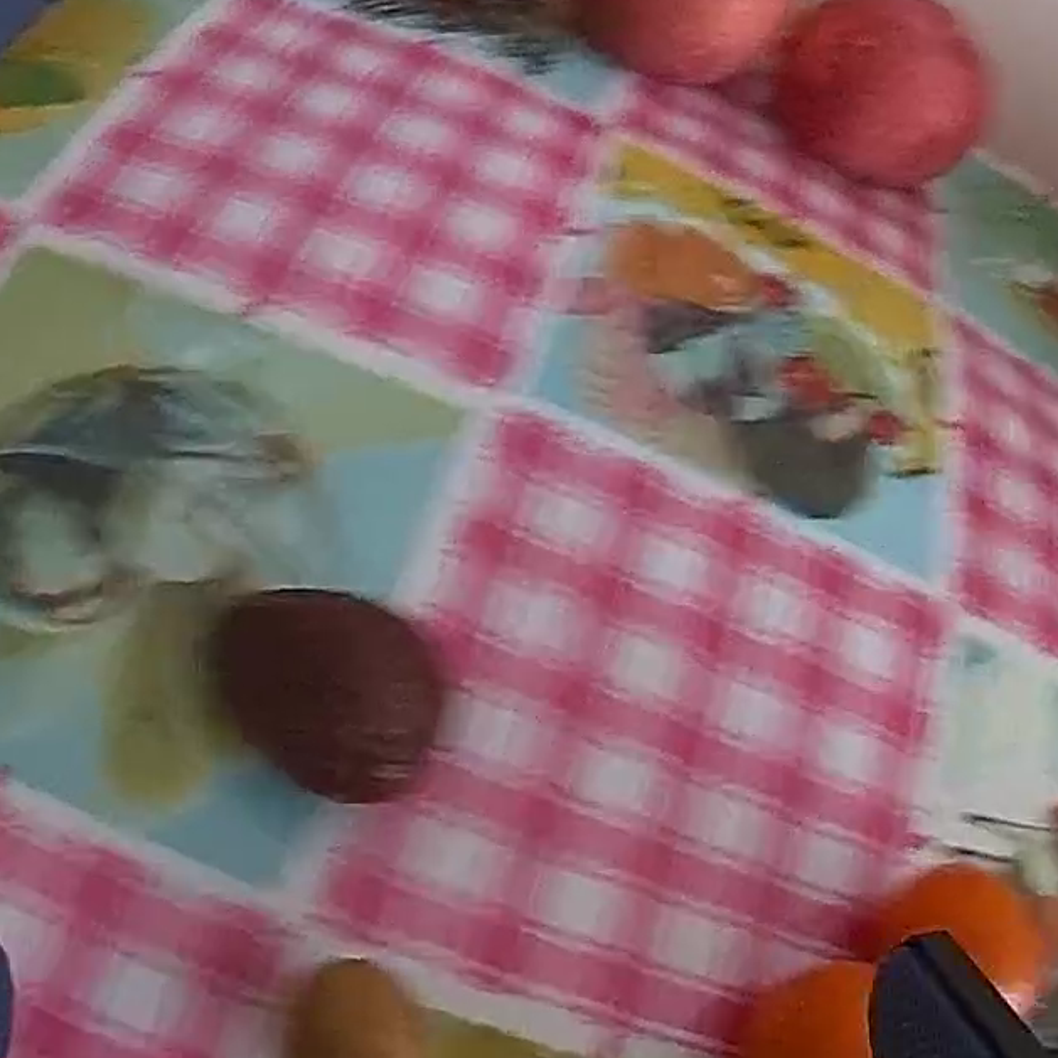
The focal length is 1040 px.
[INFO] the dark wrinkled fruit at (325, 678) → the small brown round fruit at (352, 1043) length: 5.9 centimetres
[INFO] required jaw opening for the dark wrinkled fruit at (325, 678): 4.2 centimetres
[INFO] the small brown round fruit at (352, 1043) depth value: 15.0 centimetres
